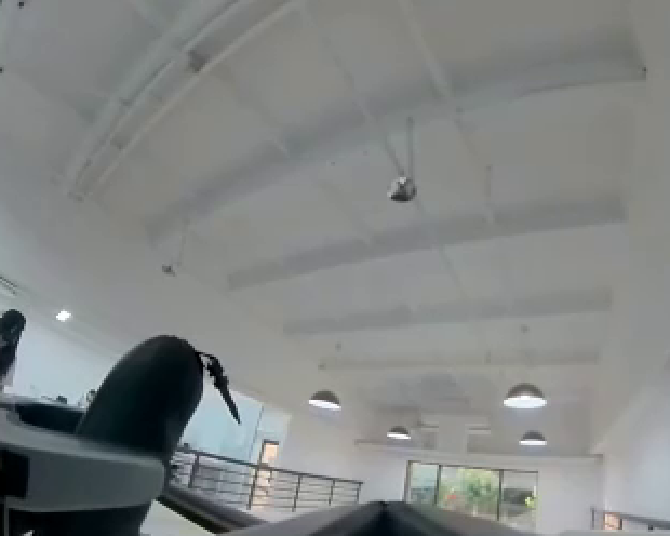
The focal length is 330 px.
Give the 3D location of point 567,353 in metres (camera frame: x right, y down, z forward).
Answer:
(3.858, 1.295, 4.406)

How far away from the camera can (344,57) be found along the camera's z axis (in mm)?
2356

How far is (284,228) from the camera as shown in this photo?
4200 millimetres

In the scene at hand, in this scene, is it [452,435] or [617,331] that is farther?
[452,435]

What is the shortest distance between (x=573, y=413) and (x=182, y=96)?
7859 millimetres

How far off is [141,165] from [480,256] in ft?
13.428

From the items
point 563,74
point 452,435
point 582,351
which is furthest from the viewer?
point 452,435

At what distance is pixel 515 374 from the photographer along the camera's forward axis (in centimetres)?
500.8

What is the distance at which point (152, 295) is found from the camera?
16.624ft

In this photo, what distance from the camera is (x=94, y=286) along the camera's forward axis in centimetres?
447.8

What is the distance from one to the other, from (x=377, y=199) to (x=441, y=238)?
0.832 metres

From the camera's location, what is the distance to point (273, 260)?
4838 mm

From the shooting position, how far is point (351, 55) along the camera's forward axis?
2.333m

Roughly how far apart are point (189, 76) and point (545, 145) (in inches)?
114.63

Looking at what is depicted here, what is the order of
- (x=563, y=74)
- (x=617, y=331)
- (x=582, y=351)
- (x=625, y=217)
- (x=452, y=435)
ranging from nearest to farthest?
(x=563, y=74), (x=625, y=217), (x=617, y=331), (x=582, y=351), (x=452, y=435)

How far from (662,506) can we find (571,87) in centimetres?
382.6

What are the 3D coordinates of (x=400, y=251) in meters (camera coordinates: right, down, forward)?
(0.771, -0.204, 3.822)

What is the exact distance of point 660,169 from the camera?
1.584 m

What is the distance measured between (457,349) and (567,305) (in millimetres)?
2126

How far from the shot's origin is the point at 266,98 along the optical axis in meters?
2.780

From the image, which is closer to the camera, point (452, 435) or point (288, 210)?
point (288, 210)

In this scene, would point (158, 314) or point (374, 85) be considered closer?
point (374, 85)

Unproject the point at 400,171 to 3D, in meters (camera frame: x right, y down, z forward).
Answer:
(0.442, -0.681, 2.253)
